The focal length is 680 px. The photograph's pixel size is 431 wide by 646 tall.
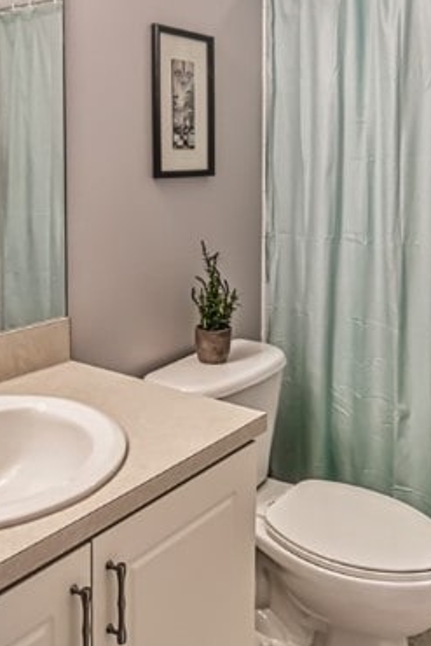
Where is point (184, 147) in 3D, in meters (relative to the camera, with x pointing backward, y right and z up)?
(-1.93, -0.09, 0.51)

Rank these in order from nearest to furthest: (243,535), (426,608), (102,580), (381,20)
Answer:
(102,580)
(243,535)
(426,608)
(381,20)

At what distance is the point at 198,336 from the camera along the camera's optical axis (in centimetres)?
198

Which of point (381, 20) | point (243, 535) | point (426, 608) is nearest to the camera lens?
point (243, 535)

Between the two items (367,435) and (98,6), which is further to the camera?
(367,435)

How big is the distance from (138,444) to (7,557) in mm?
353

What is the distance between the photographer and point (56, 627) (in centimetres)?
100

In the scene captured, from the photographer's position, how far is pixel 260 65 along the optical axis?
2224mm

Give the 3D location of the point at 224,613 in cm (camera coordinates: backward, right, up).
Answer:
(-134, 1, -51)

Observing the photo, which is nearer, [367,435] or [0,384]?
[0,384]

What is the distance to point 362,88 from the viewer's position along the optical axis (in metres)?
2.08

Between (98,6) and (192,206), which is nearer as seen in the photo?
(98,6)

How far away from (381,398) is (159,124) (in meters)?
1.10

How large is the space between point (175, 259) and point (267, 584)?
0.92 meters

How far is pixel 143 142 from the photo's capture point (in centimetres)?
180

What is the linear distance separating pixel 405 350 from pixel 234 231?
0.65 metres

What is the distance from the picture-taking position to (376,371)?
7.25 ft

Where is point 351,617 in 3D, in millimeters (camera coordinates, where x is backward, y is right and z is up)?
(-1715, 310, -655)

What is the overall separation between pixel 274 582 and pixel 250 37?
163 centimetres

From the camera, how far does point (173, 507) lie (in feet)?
3.82

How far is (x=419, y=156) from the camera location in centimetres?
199

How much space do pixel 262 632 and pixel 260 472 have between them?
42cm

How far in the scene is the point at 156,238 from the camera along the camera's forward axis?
190 cm
